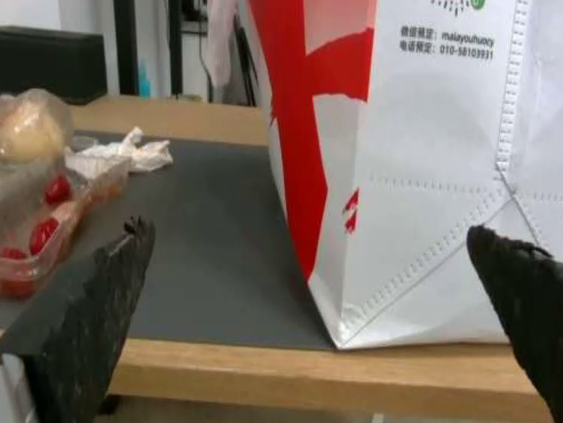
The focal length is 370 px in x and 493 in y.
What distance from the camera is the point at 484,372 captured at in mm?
266

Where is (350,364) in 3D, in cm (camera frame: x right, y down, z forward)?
(5.0, 8.3, 26.6)

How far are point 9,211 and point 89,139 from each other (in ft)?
0.714

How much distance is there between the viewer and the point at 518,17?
0.230 metres

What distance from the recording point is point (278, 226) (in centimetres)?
42.6

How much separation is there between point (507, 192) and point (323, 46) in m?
0.142

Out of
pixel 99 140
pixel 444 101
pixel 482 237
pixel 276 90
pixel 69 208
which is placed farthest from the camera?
pixel 99 140

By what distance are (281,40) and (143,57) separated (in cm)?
102.7

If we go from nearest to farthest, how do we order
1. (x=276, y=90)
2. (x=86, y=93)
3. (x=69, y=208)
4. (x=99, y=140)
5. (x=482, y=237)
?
(x=482, y=237), (x=276, y=90), (x=69, y=208), (x=99, y=140), (x=86, y=93)

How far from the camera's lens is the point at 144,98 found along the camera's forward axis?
80.3cm

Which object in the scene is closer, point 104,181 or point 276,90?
point 276,90

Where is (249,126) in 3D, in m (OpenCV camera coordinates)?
(-0.063, -0.123, 0.721)

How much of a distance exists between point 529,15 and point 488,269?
0.181 metres

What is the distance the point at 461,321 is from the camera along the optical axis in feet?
0.872

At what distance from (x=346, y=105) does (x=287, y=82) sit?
0.179ft

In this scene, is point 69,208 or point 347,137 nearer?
point 347,137

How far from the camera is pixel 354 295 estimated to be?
26.3 centimetres

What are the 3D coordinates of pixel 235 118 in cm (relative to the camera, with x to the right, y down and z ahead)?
(-9.4, -14.1, 76.1)

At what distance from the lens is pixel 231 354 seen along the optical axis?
270 millimetres

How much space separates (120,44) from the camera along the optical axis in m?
0.978

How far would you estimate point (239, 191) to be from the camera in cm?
49.1

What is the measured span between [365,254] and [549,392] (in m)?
0.167

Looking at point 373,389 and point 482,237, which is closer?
point 482,237
